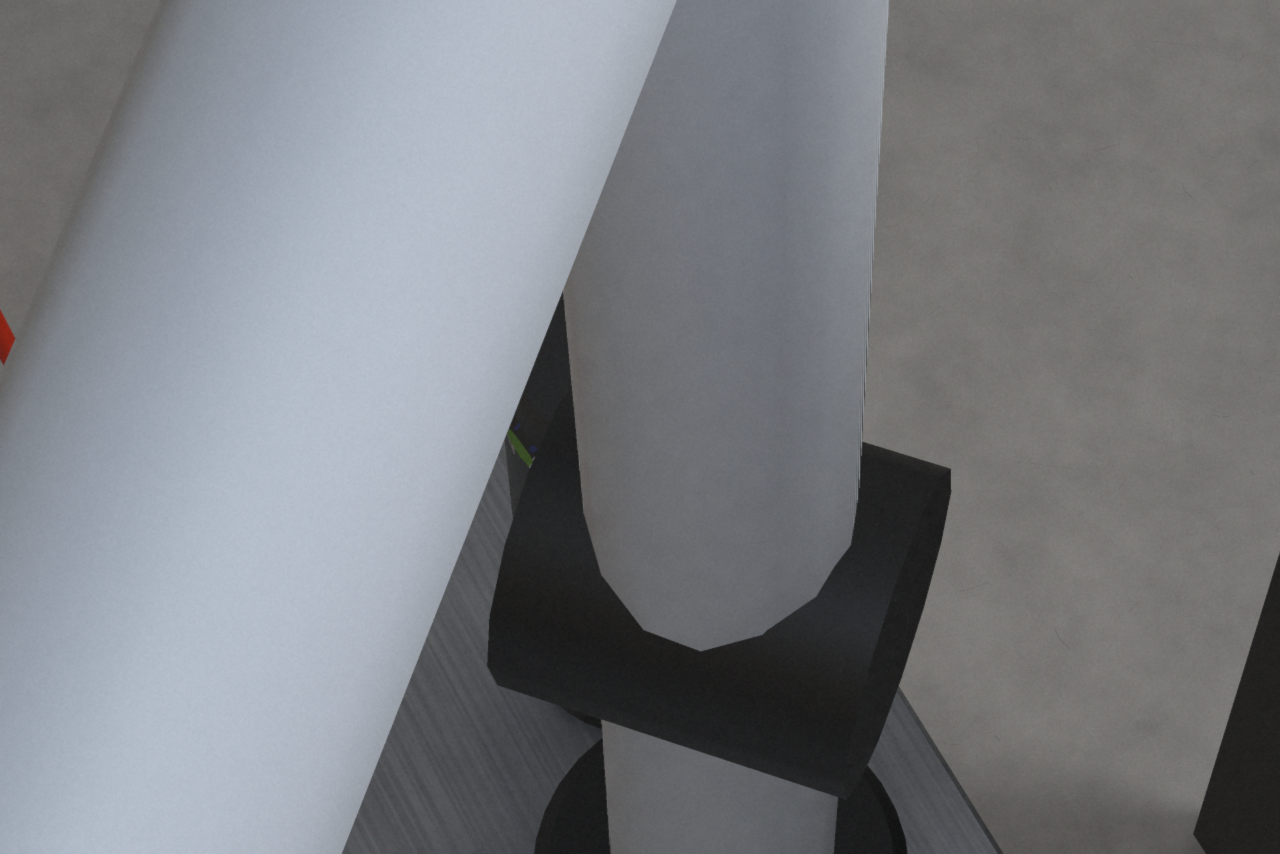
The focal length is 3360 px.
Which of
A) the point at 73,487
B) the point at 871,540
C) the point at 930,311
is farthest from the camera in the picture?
the point at 930,311

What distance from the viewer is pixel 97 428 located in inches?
14.02

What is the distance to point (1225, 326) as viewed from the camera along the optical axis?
6.246 feet

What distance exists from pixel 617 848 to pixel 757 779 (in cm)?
8.1

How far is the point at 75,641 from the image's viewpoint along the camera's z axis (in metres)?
0.350

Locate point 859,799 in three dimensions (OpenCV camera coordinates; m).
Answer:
(0.056, 0.095, 0.857)

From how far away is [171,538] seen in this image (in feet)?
1.154

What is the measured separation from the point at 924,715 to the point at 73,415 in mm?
1449

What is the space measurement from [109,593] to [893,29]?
66.76 inches

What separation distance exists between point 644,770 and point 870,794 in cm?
12.4

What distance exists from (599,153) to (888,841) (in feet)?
1.618

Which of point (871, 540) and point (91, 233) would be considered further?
point (871, 540)

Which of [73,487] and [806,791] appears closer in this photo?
[73,487]

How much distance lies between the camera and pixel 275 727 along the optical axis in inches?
13.98

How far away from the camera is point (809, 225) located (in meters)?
0.551

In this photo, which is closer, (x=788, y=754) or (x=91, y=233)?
(x=91, y=233)

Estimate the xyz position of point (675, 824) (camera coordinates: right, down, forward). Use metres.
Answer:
(0.008, 0.091, 0.765)

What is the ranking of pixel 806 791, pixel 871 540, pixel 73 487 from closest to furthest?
1. pixel 73 487
2. pixel 871 540
3. pixel 806 791

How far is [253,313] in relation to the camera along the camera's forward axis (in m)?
0.357

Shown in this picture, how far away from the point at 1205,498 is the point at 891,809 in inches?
40.19

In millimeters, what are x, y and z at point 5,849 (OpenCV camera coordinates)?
(-65, 43, 345)

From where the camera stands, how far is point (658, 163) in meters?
0.529

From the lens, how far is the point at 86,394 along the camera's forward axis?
0.359 metres
